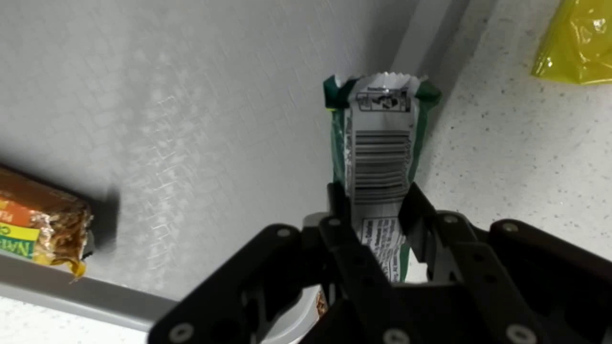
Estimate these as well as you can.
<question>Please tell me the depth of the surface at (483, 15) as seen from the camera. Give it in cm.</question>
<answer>20.5 centimetres.</answer>
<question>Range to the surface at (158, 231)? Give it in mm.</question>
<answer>240 millimetres.</answer>
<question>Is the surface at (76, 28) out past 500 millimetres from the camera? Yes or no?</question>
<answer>No.</answer>
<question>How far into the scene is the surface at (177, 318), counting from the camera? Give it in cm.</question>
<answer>8.3 centimetres.</answer>
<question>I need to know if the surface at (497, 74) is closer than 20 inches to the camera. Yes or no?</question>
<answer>Yes.</answer>
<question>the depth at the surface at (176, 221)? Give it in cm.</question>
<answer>23.8 centimetres.</answer>
